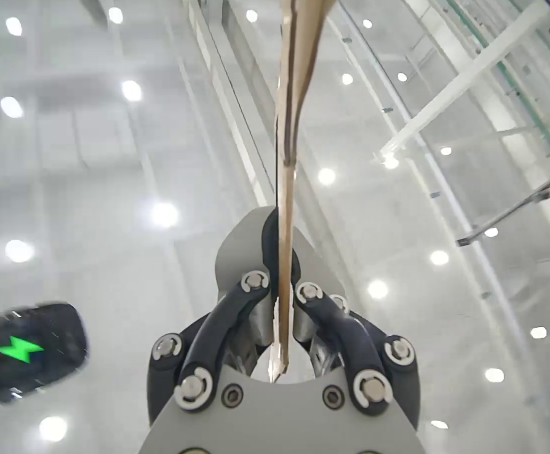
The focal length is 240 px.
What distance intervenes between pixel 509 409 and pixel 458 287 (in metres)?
1.817

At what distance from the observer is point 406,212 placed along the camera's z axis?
3853 mm

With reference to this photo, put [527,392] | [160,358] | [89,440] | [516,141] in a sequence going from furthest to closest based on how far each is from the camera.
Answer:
[516,141] → [527,392] → [89,440] → [160,358]

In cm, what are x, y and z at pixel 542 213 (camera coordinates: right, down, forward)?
(428.5, -22.7, 341.4)

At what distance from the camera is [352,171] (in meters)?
4.093

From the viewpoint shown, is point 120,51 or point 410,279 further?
point 120,51

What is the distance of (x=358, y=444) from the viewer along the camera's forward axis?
49 mm

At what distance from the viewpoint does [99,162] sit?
3.928m

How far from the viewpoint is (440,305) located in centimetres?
340.6

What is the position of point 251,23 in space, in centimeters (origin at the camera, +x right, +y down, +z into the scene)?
(-49.9, -424.1, 486.0)

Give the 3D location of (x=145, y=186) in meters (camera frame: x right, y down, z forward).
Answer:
(-2.187, -0.678, 4.044)

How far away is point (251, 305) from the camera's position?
0.271 feet

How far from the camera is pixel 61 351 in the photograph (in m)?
0.416

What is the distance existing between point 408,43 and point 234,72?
3.718m

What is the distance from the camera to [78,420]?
256.3 cm

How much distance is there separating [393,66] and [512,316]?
16.003 feet

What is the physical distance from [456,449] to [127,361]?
4323mm

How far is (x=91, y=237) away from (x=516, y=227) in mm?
6594

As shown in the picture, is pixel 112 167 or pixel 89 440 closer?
pixel 89 440

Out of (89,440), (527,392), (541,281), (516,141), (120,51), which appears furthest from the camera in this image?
(120,51)

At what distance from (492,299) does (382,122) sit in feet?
10.993

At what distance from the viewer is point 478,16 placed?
4170 millimetres

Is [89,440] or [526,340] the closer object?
[89,440]
